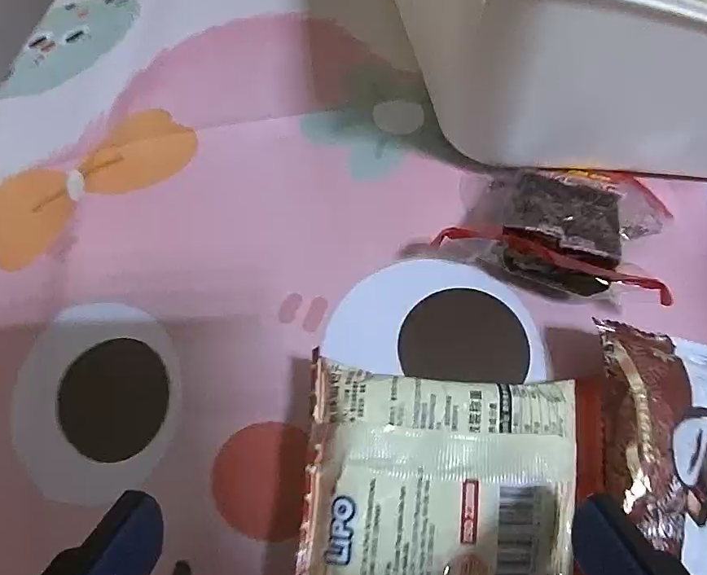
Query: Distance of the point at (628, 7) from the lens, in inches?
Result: 4.2
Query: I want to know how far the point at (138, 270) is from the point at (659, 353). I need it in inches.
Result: 6.7
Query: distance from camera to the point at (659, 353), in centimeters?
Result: 12.3
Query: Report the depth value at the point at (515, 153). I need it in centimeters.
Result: 16.9
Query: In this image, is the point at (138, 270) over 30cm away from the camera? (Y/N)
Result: N
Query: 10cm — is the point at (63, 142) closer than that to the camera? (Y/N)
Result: N
